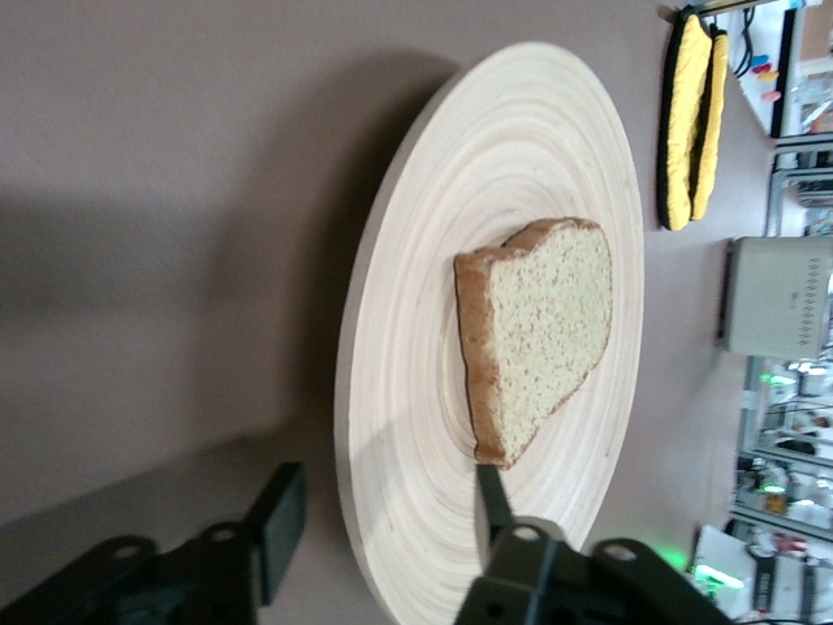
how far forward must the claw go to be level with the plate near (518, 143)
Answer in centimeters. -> 10.5 cm more.
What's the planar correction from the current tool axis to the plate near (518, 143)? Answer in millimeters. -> Aligning the claw with the plate near (518, 143) in the end effector's frame takes 60 mm to the right and 142 mm up.
